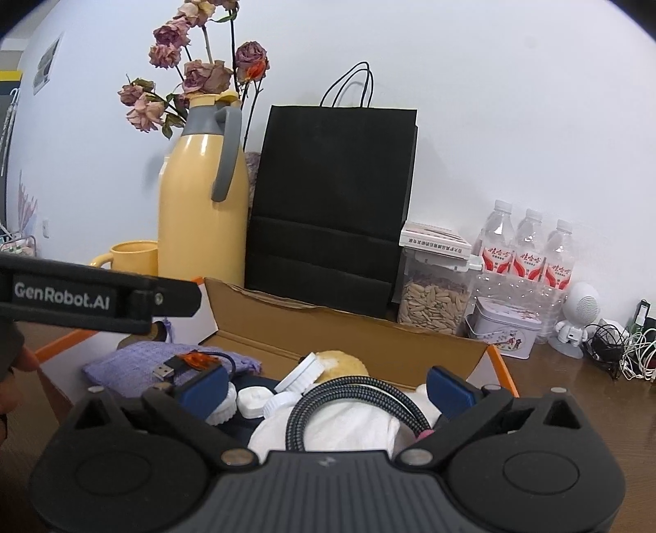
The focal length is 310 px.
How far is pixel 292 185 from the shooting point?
1.568 ft

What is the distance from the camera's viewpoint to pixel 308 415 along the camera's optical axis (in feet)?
0.546

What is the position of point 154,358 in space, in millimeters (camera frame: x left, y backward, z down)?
(140, -213, 51)

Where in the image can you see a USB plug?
(164, 371)

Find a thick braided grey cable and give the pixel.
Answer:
(349,394)

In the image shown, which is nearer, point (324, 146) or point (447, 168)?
point (324, 146)

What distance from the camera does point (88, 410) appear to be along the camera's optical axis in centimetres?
6.3

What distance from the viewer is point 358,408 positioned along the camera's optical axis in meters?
0.181

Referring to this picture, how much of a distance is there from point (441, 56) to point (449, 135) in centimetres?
17.1

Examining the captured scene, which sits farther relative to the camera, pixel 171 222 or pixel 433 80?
pixel 433 80

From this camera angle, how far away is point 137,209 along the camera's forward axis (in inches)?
29.28

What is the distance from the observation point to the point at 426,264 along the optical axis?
0.420 meters

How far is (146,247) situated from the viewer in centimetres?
46.8

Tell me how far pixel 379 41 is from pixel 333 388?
621 mm

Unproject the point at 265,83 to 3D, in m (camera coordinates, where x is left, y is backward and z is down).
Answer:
(0.136, -0.534, -0.459)

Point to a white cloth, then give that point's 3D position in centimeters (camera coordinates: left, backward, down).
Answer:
(328,427), at (0.0, -16.7, 7.7)

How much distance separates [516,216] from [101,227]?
1.196 meters

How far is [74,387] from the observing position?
0.167 meters

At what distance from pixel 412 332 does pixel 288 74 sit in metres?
0.573

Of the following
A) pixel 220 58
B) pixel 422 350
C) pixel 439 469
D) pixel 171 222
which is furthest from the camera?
pixel 220 58
